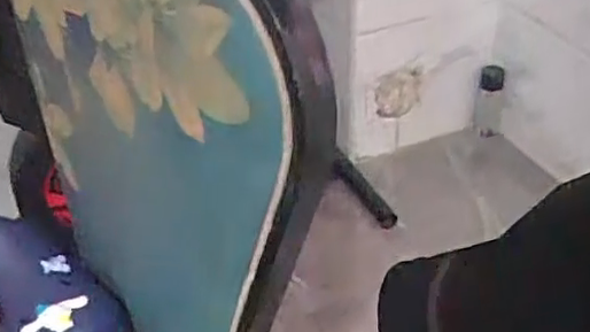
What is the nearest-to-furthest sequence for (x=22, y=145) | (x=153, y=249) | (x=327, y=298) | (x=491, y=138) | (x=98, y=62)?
1. (x=98, y=62)
2. (x=153, y=249)
3. (x=22, y=145)
4. (x=327, y=298)
5. (x=491, y=138)

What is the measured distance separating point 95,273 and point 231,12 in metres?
0.401

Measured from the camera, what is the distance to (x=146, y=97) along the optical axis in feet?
1.750

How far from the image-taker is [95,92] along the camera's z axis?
2.047 ft

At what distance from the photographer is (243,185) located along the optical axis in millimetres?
627

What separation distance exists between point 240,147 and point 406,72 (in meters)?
1.409

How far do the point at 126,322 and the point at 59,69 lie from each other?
25.8 cm

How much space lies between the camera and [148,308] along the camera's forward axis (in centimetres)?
73.9

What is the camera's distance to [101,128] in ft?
2.100

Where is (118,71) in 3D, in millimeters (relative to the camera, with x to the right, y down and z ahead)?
(-135, -72, 565)

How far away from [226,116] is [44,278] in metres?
0.367

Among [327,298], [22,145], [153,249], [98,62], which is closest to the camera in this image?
[98,62]

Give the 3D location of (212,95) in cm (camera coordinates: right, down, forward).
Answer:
(-5.2, -4.5, 46.9)

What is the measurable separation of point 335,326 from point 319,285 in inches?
5.23

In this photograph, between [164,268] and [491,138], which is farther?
[491,138]

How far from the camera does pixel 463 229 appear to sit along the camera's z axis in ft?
6.218

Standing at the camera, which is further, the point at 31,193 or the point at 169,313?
the point at 31,193

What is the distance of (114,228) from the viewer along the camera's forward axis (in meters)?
0.698

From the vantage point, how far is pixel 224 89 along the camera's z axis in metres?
0.461

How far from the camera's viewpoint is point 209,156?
60.2cm

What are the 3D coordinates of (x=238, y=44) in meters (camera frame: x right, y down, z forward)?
(-0.036, -0.078, 0.472)

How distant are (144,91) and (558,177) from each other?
5.718 feet

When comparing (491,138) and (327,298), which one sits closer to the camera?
(327,298)
